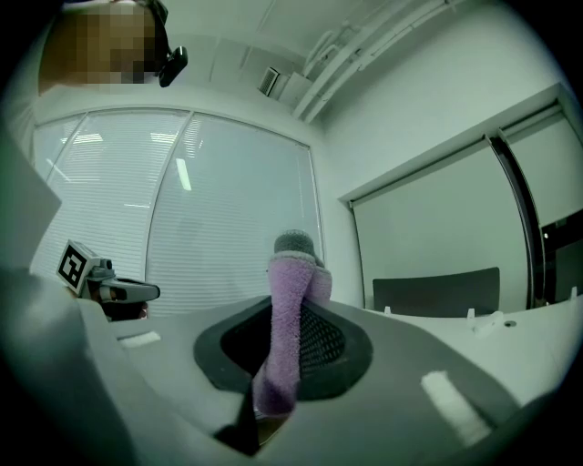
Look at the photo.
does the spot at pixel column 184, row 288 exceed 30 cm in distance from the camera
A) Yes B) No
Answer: A
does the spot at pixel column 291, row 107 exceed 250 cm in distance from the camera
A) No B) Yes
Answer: A
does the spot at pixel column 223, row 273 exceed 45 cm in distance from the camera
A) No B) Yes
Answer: B
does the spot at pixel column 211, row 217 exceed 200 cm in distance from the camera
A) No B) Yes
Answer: A
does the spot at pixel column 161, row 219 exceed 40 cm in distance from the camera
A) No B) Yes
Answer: B
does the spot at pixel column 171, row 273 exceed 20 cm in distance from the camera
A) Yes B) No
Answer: A
